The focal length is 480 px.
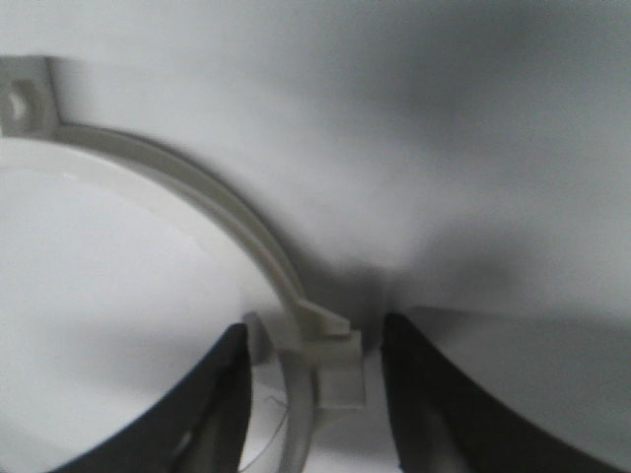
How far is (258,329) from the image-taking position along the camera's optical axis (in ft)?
0.39

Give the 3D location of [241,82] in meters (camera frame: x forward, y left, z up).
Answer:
(0.105, 0.015, 0.031)

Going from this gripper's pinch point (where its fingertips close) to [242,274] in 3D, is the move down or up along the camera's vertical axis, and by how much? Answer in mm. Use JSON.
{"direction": "up", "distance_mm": 21}

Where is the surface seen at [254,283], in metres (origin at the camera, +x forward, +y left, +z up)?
(0.108, 0.013, -0.013)

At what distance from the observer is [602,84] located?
9.9 centimetres

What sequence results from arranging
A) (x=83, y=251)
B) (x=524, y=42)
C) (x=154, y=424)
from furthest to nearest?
(x=83, y=251) → (x=524, y=42) → (x=154, y=424)

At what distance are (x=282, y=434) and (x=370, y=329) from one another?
3.7cm

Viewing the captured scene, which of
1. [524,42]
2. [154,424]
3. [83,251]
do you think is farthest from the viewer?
[83,251]

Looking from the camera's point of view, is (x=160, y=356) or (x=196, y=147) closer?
(x=196, y=147)

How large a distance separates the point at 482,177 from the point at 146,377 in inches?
3.96

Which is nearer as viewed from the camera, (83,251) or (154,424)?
(154,424)

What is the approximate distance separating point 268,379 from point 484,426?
65 millimetres

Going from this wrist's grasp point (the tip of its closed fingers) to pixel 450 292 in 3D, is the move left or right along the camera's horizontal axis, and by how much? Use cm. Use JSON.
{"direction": "right", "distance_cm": 3.0}

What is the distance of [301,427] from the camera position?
0.12 meters

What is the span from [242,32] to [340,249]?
5.2 cm

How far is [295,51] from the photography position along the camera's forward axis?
0.10 m

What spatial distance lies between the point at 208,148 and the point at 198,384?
5.2 cm

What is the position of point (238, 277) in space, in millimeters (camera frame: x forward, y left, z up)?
(109, 17, -12)

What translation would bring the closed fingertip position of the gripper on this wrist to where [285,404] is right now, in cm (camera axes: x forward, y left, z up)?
(1.0, 1.0, -1.5)

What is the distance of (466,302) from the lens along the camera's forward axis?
0.380ft

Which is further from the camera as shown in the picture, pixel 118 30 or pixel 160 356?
pixel 160 356

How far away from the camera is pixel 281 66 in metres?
0.10

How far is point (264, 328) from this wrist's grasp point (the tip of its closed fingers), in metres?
0.02

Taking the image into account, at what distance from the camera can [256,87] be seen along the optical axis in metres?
0.10

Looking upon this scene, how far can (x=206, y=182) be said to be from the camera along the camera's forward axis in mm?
108

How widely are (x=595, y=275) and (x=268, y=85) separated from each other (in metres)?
0.09

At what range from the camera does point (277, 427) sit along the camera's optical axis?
129 mm
